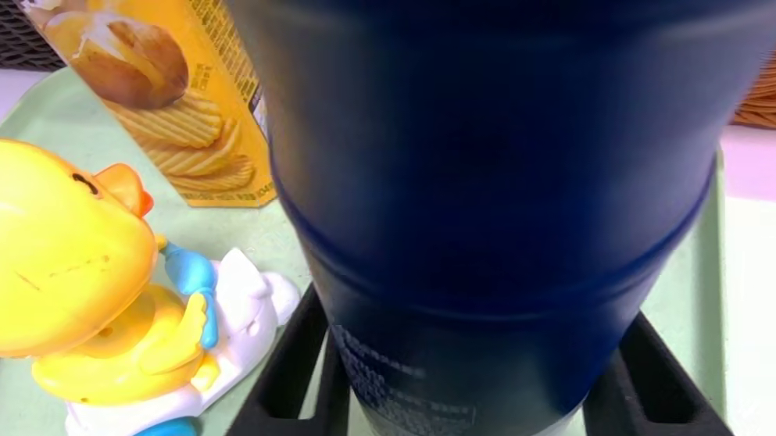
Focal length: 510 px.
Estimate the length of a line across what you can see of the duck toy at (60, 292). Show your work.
Real size: about 5.4 cm
Edge pixels: (14, 357), (140, 180)
Apparent size = sqrt((140 - 14)^2 + (357 - 180)^2) = 217 px
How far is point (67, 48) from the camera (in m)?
0.175
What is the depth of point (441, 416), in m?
0.088
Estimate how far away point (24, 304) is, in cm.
11.4
